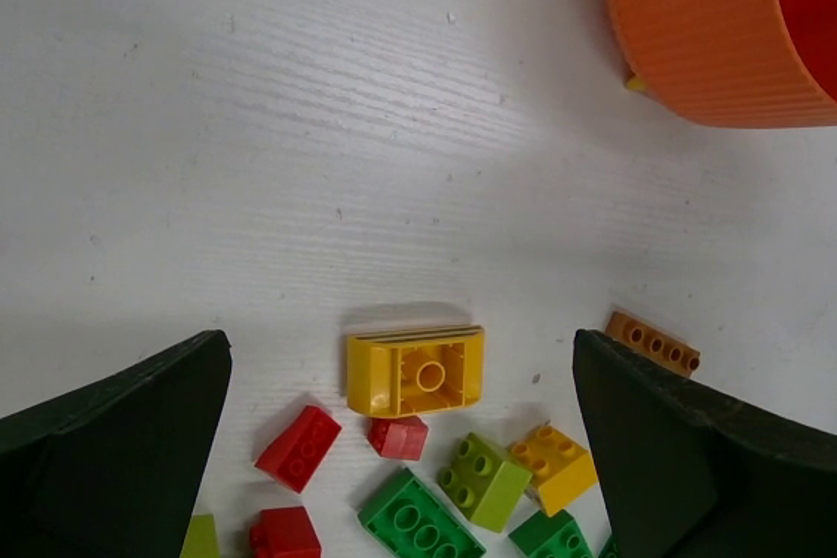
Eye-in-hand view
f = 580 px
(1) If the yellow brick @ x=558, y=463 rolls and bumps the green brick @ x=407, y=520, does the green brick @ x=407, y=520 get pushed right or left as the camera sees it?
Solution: Left.
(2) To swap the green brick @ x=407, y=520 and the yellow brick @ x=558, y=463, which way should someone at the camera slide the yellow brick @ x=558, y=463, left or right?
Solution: Left.
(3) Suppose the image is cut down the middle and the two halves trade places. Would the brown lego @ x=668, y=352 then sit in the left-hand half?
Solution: Yes.
